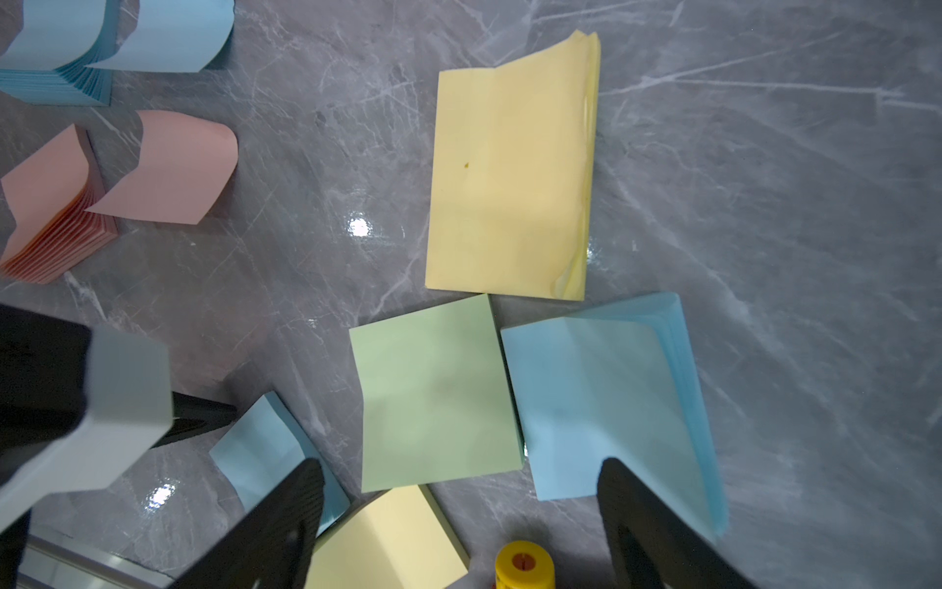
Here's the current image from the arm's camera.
Query: Tracing a straight line with your finger from the blue page at (266, 444) toward the top yellow page at (515, 119), do you move right or left?
Result: right
Query: Reading the camera's view from left to right, is the gripper reached after the pink page at (171, 189)?
Result: yes
Query: Seen from the camera, does reaching the top yellow page at (515, 119) from its right put the hand between the blue page at (266, 444) and the top yellow page at (515, 119)?
Result: no
